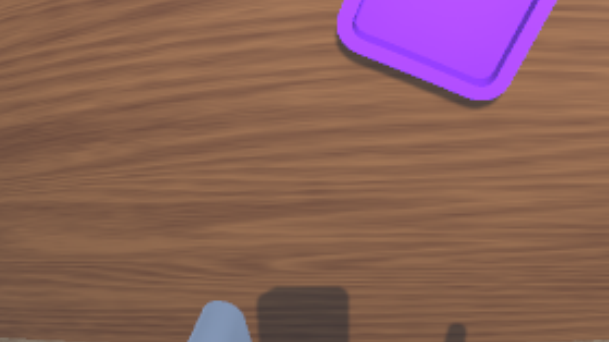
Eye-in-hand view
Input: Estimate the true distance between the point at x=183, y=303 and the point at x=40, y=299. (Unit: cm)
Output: 13.8 cm
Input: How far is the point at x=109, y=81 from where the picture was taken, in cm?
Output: 33.6 cm
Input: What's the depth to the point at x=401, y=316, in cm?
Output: 39.2 cm
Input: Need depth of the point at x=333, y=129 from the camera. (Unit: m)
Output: 0.326 m
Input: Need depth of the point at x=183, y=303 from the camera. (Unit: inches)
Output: 16.7 in
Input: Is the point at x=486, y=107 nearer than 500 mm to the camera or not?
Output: yep
